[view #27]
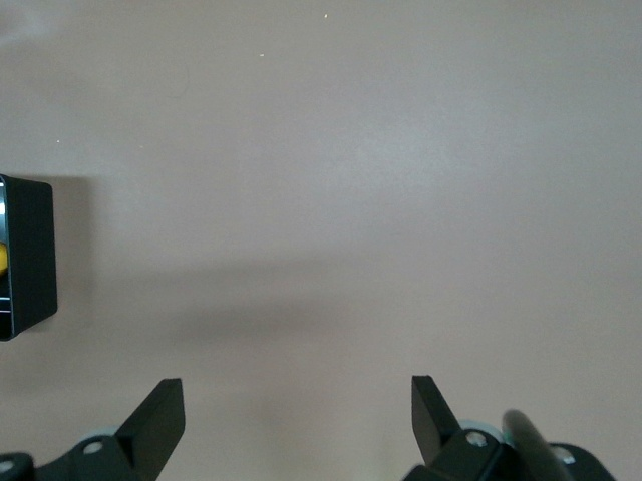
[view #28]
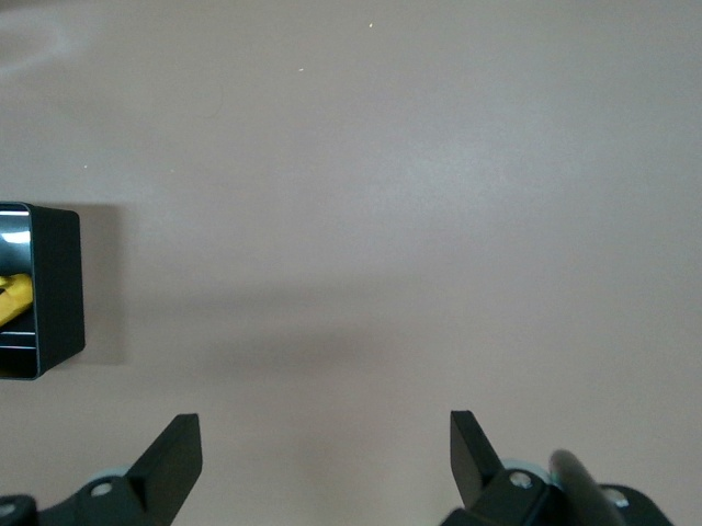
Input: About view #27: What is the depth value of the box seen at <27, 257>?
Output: The z-distance from the camera to the box seen at <27, 257> is 57.4 cm.
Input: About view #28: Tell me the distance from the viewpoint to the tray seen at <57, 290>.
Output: In camera coordinates, the tray seen at <57, 290> has a depth of 59.7 cm.
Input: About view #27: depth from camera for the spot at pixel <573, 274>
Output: The spot at pixel <573, 274> appears at a camera distance of 61.1 cm.
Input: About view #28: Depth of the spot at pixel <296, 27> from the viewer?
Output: The depth of the spot at pixel <296, 27> is 59.4 cm.
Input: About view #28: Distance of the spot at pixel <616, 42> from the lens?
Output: Relative to the camera, the spot at pixel <616, 42> sits at a depth of 56.0 cm.
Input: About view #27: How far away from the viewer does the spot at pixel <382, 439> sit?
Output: Judging by eye, the spot at pixel <382, 439> is 66.0 cm from the camera.
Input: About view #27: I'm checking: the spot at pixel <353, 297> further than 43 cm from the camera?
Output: Yes.
